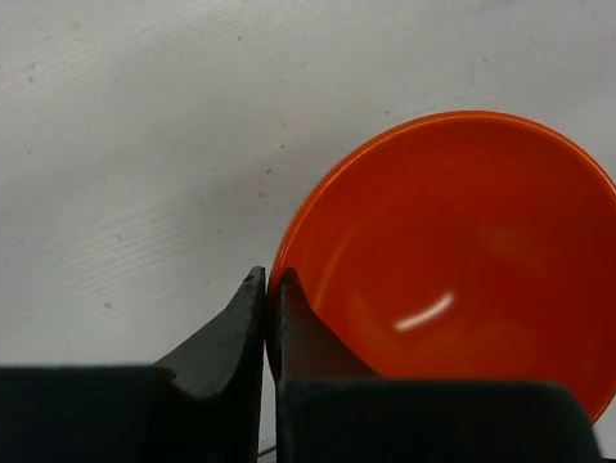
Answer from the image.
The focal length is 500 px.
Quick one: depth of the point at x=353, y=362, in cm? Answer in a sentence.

From where the picture was taken, the point at x=353, y=362 is about 8.4 cm away.

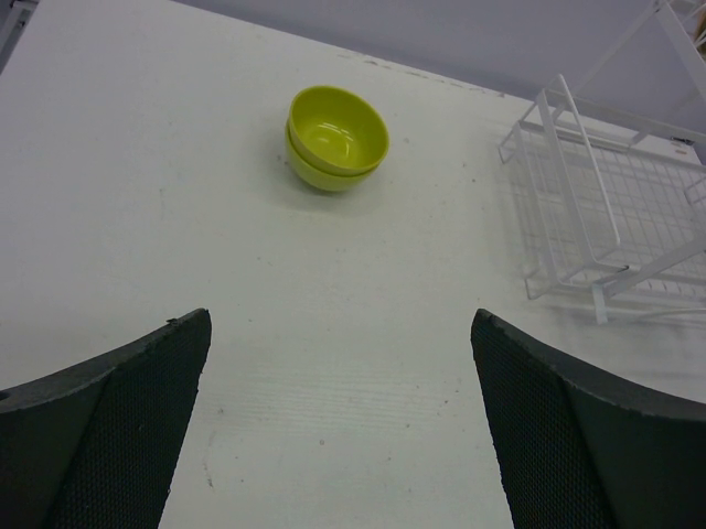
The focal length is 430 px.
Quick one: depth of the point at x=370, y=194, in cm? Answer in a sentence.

From where the picture was taken, the point at x=370, y=194 is about 53.0 cm away.

